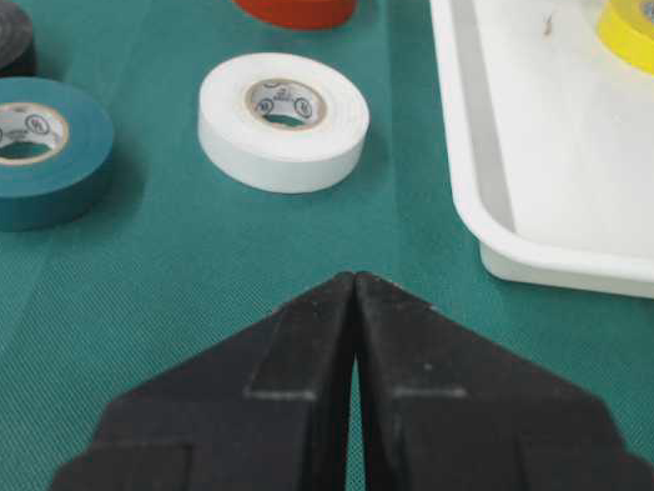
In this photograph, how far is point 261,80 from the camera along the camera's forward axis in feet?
1.186

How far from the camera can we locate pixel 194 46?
1.339 ft

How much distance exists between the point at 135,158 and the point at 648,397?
0.744ft

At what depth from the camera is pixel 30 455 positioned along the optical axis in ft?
0.808

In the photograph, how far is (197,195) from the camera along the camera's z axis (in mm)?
336

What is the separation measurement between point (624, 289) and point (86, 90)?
0.247 m

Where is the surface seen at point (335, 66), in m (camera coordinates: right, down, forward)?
(0.004, -0.091, 0.418)

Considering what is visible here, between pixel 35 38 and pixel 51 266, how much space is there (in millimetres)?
147

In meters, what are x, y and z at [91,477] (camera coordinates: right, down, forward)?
(-0.021, 0.021, 0.073)

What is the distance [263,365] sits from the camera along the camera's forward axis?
98 millimetres

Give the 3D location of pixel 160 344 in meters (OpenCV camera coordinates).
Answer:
(-0.058, 0.034, 0.282)

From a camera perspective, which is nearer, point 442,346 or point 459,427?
point 459,427

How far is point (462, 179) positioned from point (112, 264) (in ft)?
0.439

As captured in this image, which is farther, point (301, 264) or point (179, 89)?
point (179, 89)

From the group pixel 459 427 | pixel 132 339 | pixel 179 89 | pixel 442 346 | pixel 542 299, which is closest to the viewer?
pixel 459 427

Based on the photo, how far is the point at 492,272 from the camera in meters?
0.321

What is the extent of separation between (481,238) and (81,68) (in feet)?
0.682

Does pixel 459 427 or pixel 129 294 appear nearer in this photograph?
pixel 459 427

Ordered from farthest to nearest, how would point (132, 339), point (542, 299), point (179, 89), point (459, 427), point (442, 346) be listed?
1. point (179, 89)
2. point (542, 299)
3. point (132, 339)
4. point (442, 346)
5. point (459, 427)

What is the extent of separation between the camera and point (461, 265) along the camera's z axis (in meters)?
0.332

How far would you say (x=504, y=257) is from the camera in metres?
0.308

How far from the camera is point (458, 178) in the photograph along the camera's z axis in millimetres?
304

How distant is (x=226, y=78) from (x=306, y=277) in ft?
0.338
